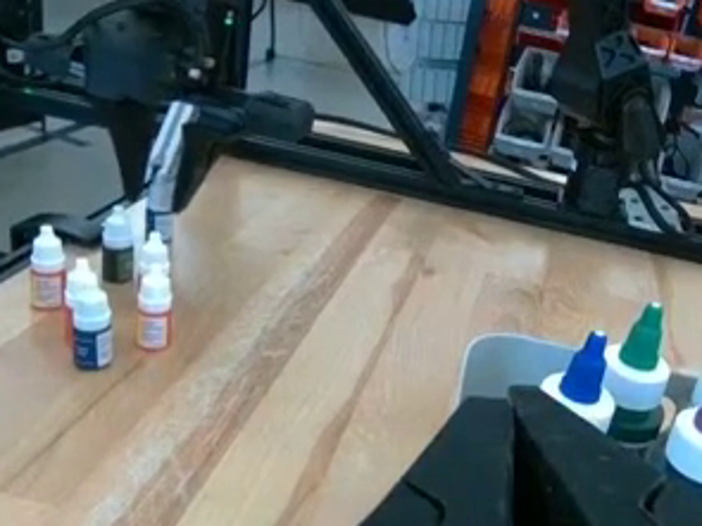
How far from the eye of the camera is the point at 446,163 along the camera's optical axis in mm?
712

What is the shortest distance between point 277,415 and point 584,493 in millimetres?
340

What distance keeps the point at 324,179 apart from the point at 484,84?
188.4cm

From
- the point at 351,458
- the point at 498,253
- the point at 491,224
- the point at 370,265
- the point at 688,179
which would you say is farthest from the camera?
the point at 688,179

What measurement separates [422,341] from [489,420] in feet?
1.298

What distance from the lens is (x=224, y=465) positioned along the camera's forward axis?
0.361 metres

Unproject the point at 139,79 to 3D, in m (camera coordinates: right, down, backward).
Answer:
(-0.121, -0.106, -0.464)

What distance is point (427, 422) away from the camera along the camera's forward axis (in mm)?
409

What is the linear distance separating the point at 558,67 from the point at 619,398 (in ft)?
1.417

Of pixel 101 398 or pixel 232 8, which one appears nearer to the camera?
pixel 101 398

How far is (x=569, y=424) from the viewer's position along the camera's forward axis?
0.288 ft

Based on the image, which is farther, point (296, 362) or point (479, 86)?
point (479, 86)

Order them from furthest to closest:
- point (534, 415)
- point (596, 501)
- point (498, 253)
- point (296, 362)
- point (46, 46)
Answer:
point (498, 253) > point (46, 46) > point (296, 362) > point (534, 415) > point (596, 501)

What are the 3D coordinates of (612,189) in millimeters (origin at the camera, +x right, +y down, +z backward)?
(238, -67, -680)

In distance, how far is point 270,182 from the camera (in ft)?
2.316

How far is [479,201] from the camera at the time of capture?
709 mm

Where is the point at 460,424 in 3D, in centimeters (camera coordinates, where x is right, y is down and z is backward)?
(1.3, 1.9, -8.9)

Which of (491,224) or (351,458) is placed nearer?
(351,458)

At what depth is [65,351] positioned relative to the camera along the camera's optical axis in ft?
1.410

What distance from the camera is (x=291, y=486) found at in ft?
1.161

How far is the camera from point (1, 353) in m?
0.420

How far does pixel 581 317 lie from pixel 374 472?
242 millimetres

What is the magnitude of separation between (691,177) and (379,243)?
5.779ft
